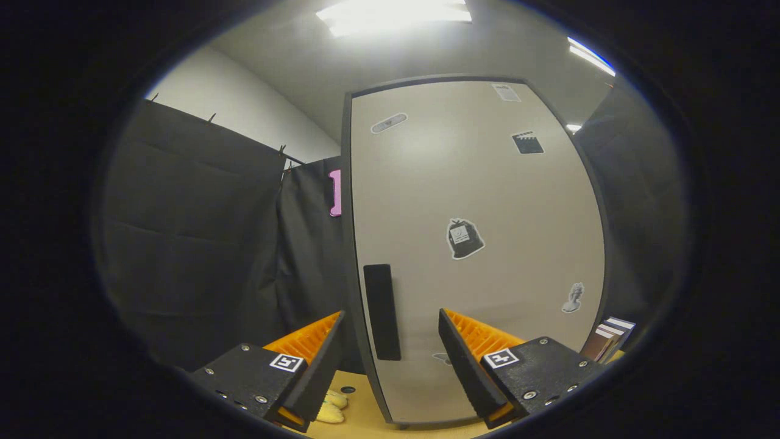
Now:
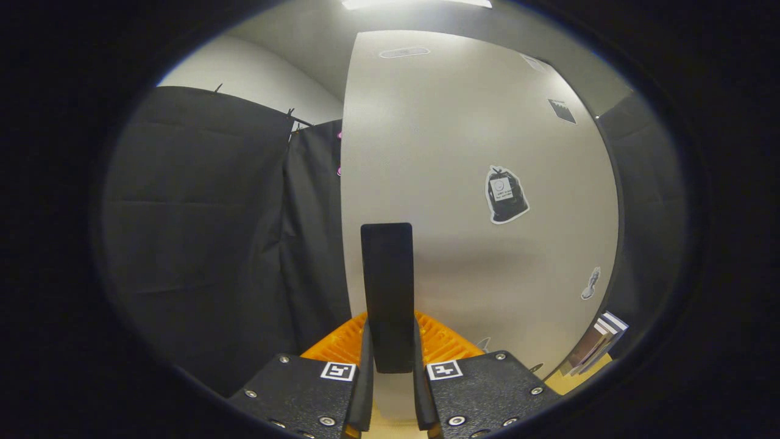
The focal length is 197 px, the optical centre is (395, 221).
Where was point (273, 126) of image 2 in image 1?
[266, 163]
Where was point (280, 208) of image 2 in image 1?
[275, 247]
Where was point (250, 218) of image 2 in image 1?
[247, 255]
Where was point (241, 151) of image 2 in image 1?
[237, 189]
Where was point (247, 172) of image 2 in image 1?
[243, 210]
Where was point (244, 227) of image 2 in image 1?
[242, 263]
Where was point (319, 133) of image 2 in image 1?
[310, 172]
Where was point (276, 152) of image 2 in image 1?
[270, 191]
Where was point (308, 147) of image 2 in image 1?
[300, 186]
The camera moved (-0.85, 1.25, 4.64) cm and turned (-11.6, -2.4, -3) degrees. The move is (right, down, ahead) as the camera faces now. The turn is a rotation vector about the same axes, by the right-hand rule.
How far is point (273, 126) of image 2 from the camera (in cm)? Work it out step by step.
Match in image 1: (266, 163)
Lens distortion: too large to triangulate
Estimated depth ≈ 80.5 cm
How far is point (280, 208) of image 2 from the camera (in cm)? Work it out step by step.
Match in image 1: (275, 247)
Lens distortion: too large to triangulate
Estimated depth ≈ 91.5 cm
